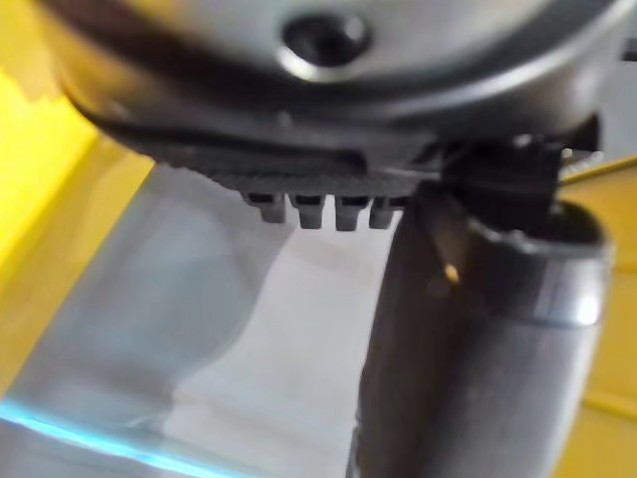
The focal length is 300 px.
**Question:** I'd like the distance from the camera to point [547, 410].
**Answer:** From the lens, point [547, 410] is about 1.8 inches away.

**Question:** depth of point [368, 375]
**Answer:** The distance from the camera to point [368, 375] is 2.7 inches.

**Question:** How far from point [365, 393] is point [329, 189]?
**Answer:** The straight-line distance between point [329, 189] and point [365, 393] is 2.0 inches.

**Question:** the camera and point [365, 393] more than 5 inches apart?
**Answer:** No.

